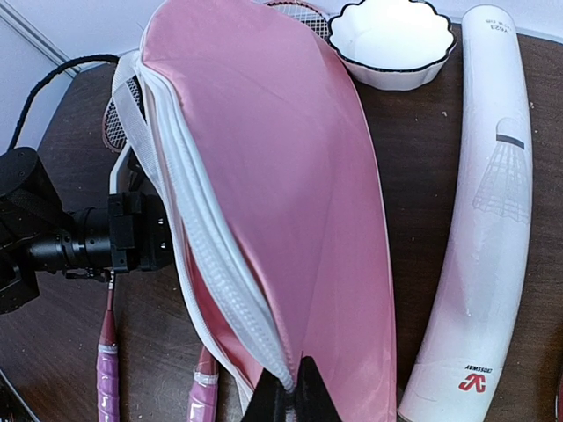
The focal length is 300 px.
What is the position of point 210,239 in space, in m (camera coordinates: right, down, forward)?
(-0.018, 0.007, 0.071)

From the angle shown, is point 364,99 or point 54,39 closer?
point 364,99

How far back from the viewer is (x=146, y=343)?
0.915 ft

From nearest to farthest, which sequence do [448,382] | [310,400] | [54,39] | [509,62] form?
[310,400] < [448,382] < [509,62] < [54,39]

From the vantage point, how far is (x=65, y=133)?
480 mm

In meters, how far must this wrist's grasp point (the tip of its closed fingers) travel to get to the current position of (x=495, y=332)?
0.143

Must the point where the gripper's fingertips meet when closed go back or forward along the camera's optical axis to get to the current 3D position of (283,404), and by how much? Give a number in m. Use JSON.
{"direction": "back", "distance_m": 0.025}

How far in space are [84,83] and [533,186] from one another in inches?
31.54

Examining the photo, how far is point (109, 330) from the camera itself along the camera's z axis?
0.920ft

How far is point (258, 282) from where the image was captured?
7.2cm

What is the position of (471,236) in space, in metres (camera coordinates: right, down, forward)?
(0.127, 0.018, 0.177)

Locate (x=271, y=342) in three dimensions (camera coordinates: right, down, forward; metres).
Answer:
(-0.004, 0.034, 0.071)

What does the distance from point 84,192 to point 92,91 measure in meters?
0.254

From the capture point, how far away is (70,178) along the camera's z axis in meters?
0.418

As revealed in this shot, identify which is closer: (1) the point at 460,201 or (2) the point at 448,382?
(2) the point at 448,382

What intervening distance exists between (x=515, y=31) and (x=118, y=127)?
526 millimetres

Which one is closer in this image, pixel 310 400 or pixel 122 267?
pixel 310 400

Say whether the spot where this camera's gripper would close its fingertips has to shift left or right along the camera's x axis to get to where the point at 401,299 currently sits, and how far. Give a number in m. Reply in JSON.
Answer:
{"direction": "right", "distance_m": 0.094}

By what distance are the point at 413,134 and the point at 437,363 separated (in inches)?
8.17

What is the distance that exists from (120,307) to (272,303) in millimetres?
314

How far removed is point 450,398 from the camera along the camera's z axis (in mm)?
139

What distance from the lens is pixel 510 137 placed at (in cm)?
17.7

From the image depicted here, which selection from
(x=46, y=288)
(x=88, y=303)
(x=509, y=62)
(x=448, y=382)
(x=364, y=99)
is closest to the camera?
(x=448, y=382)

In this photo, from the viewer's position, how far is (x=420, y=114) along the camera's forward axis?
0.895 feet

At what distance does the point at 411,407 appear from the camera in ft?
0.508

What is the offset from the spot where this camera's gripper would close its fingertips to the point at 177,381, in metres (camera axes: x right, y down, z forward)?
(-0.112, 0.121, 0.163)
